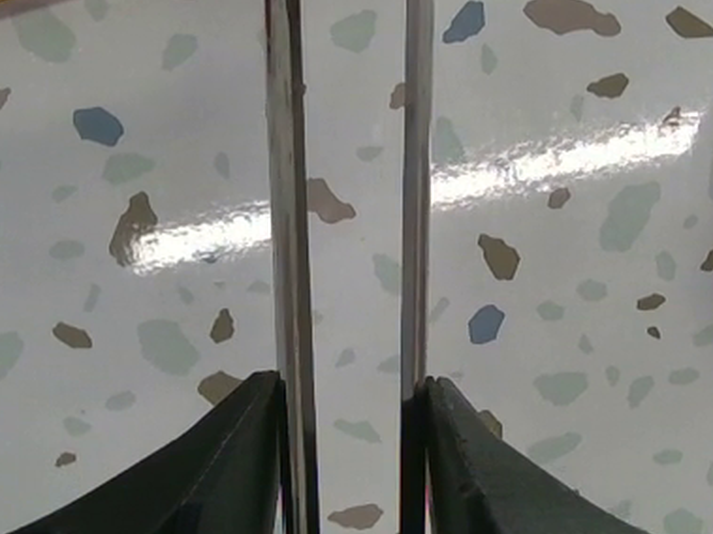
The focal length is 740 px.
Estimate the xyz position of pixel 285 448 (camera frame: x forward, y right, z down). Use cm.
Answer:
(13.9, -1.3, 3.4)

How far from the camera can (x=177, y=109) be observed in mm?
235

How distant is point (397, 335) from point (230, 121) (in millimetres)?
94

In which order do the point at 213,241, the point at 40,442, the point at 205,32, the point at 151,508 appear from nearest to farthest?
the point at 151,508
the point at 205,32
the point at 213,241
the point at 40,442

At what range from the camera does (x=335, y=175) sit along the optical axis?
0.243 m

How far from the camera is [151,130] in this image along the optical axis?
0.778 feet

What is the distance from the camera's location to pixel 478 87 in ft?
0.766

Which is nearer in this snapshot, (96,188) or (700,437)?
(96,188)

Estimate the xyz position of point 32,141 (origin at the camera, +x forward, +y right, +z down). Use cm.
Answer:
(23.8, -10.3, -4.0)

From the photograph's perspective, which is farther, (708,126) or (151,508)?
(708,126)

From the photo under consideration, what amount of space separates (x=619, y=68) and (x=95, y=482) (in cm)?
24.0

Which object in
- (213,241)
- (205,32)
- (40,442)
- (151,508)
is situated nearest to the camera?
(151,508)

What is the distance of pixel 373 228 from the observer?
0.249 metres

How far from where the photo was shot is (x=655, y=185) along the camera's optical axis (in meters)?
0.245

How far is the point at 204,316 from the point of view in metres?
0.259

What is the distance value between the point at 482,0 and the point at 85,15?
0.121 metres

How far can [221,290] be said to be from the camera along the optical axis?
0.256 meters

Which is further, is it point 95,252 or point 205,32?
point 95,252

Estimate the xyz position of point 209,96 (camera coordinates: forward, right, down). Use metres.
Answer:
(0.234, -0.046, -0.054)

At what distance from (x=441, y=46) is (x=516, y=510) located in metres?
0.177

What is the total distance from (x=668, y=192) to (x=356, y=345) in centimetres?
12.1

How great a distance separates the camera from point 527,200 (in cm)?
24.6
